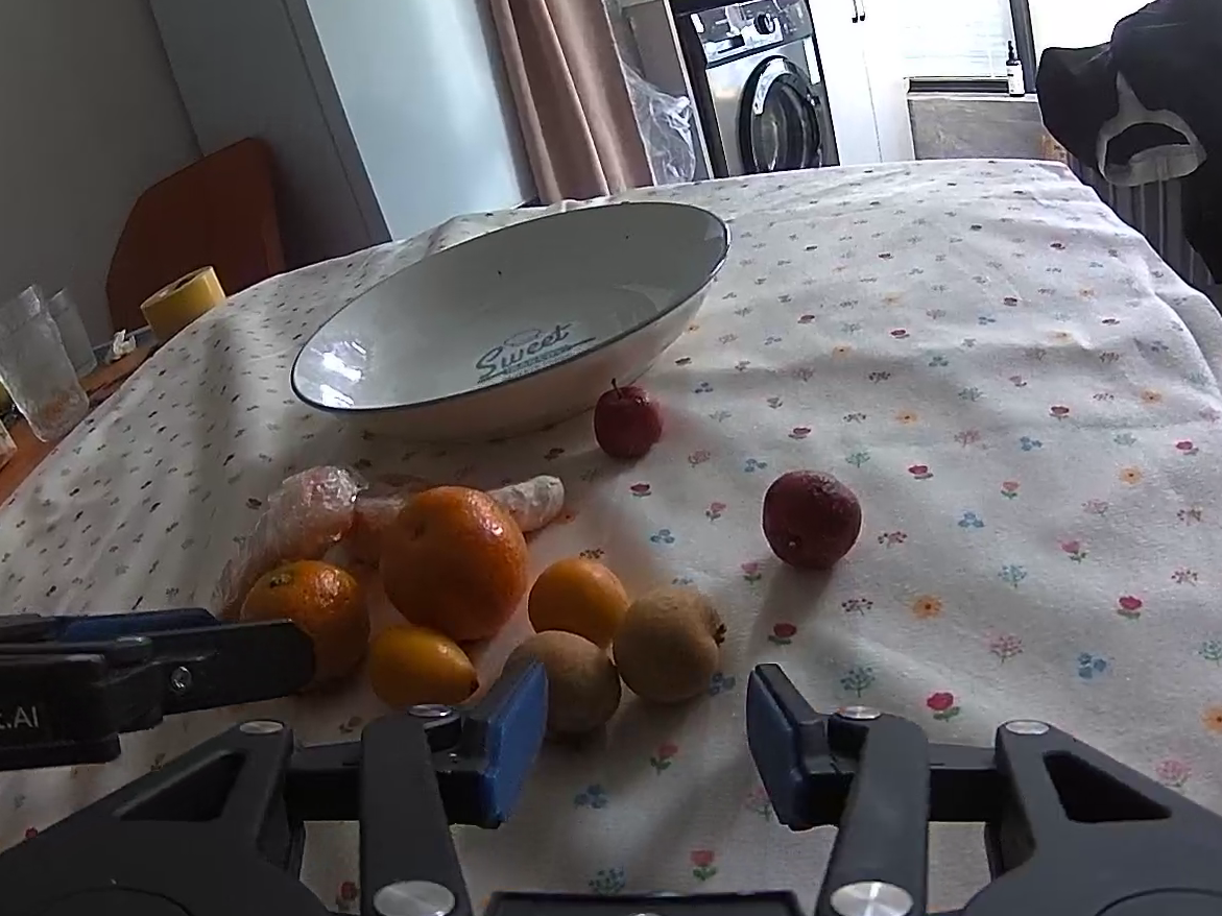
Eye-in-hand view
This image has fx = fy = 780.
Which way across the photo must the yellow tape roll be dragged so that it reaches the small tan round fruit at (671, 633)? Answer right or left. Right
Is the 4.4 cm finger gap wide enough to fit the small tan round fruit at (671, 633)? (yes/no) Yes
With the white bowl at (497, 337) as the reference, is the orange at (451, 558) down or up on screen? Down
On screen, must the small tan round fruit at (671, 633) move down or up to reach the yellow tape roll? Up
From the camera's view, does the orange at (451, 558) sit to the right or to the left of the yellow tape roll? Right
right or left: where does the white bowl at (497, 337) have to go to get to the yellow tape roll? Left
To get the yellow tape roll over to the white bowl at (497, 337), would it have to move closer to the camera or farther from the camera? Closer
Does moving the small tan round fruit at (671, 633) to where the white bowl at (497, 337) is mean moving it farther from the camera or closer to the camera? Farther
